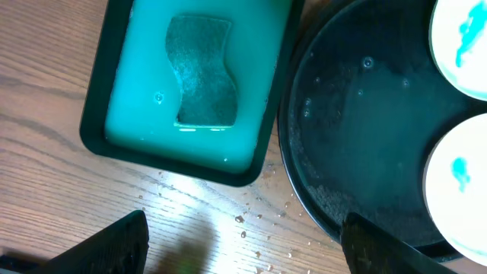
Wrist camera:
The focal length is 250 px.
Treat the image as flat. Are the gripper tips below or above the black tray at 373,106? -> below
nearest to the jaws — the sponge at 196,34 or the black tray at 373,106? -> the sponge
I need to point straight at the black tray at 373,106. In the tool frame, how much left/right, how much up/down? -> right 6.2 inches and down 1.0 inches
